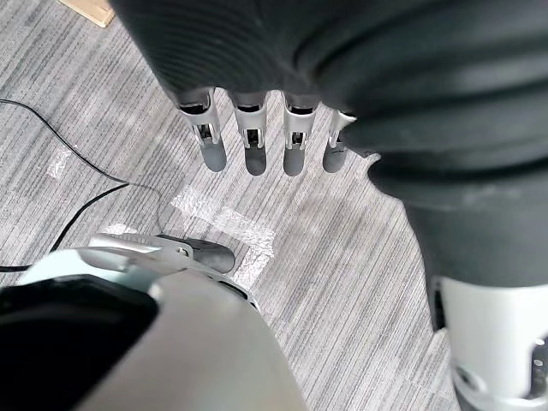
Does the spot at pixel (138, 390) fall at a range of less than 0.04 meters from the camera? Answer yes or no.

no

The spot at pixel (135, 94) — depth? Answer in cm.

approximately 54.1 centimeters

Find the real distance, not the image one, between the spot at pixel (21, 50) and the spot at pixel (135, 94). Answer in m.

approximately 0.227 meters

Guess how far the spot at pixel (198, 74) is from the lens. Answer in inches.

approximately 2.9 inches

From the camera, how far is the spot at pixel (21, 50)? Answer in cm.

approximately 50.2 centimeters

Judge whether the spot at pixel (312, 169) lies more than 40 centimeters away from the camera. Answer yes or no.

yes

